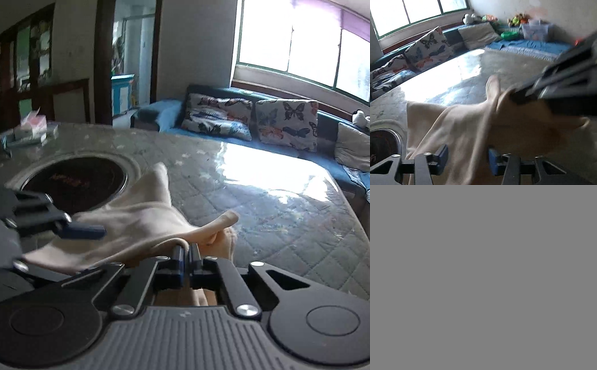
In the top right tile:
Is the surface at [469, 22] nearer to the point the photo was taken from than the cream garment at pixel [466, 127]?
No.
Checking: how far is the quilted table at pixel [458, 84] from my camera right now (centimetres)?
The quilted table at pixel [458, 84] sits about 39.8 centimetres away.
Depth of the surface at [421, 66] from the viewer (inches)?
Roughly 68.3 inches from the viewpoint.
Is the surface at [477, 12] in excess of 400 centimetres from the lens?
No.
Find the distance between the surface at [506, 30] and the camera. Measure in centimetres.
Approximately 231.2 centimetres.
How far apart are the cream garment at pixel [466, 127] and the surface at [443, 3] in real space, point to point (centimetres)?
I'd say 319.0 centimetres.
